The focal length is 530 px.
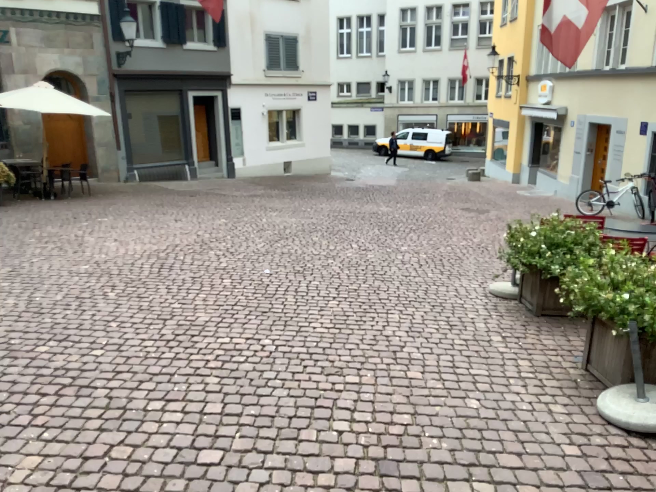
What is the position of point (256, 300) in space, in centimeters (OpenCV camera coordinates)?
(-60, 48, 482)

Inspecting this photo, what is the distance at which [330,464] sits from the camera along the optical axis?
2.44 m

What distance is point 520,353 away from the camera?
3.81 m

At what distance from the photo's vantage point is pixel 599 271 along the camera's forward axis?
3.27 meters

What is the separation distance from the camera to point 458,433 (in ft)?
8.99

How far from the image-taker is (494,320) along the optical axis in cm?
452

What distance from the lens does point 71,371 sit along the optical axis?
3240 millimetres

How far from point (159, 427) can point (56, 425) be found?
506 mm

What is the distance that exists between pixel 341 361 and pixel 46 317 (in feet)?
7.58

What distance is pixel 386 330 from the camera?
4184 mm

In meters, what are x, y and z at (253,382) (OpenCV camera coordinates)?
(-0.41, 0.82, 3.22)

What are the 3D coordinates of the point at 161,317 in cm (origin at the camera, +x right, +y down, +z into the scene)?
(-127, 57, 423)

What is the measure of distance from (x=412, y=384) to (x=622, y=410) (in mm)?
1130

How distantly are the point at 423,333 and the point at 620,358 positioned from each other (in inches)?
54.0

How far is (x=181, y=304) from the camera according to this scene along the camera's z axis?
4.57 m

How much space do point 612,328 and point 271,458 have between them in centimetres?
217

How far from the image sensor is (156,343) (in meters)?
3.72

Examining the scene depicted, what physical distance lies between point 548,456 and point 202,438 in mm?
1670
